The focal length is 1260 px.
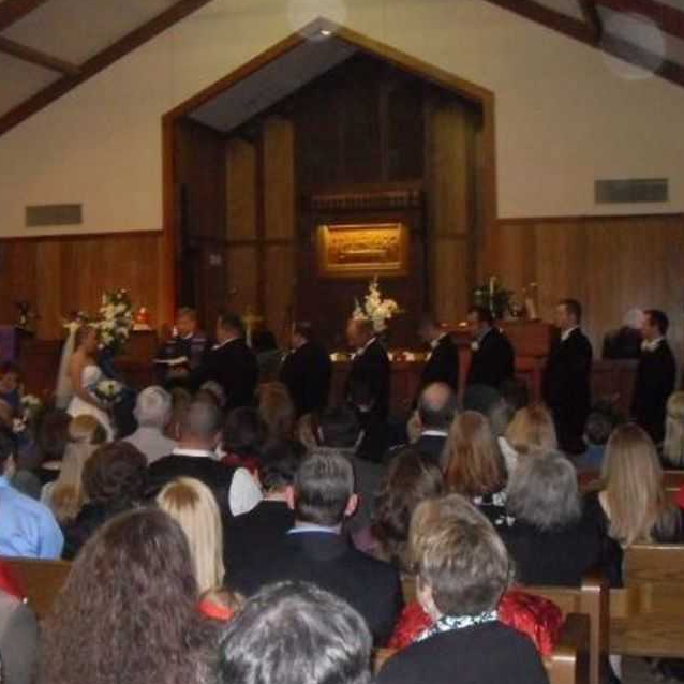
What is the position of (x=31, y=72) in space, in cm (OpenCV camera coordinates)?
(-357, -310, 1455)

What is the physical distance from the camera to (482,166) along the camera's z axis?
50.4 feet

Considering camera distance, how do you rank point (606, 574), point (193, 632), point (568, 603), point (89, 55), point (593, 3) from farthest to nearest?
1. point (89, 55)
2. point (593, 3)
3. point (606, 574)
4. point (568, 603)
5. point (193, 632)

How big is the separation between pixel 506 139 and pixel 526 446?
8.58 m

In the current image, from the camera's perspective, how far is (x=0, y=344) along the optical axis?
13786 mm

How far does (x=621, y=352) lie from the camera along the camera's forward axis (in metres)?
12.9

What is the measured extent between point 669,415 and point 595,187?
24.8 feet

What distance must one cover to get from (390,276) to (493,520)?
11.3 m

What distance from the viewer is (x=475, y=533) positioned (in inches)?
107

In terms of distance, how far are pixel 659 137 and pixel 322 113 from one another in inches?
182

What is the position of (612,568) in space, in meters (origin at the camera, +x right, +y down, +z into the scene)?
(1.02, 0.86, 4.77)

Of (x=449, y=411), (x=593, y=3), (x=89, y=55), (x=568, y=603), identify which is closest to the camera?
(x=568, y=603)

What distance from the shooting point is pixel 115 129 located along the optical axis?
15.0 m

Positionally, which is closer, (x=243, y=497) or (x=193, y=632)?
(x=193, y=632)

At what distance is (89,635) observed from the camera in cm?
242

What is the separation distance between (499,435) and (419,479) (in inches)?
97.1

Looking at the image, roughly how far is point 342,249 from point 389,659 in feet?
44.4

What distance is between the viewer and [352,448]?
6.10 meters

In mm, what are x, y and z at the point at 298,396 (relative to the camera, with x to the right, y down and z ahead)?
(-356, 444, 10373)

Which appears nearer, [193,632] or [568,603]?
[193,632]

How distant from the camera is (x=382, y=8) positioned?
46.6 ft

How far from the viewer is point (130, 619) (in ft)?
7.96

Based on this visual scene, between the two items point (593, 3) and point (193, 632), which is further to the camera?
point (593, 3)
